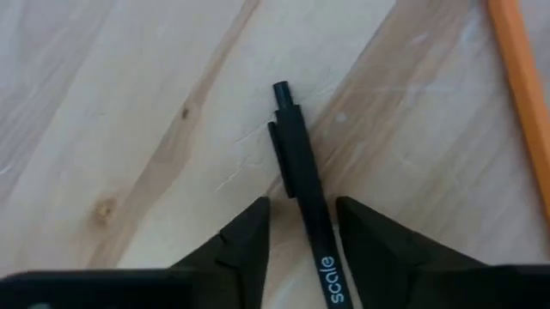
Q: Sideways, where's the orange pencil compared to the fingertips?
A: Right: 5.7 centimetres
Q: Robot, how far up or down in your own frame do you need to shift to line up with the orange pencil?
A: Up: 4.8 centimetres
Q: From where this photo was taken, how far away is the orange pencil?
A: 7.5 centimetres
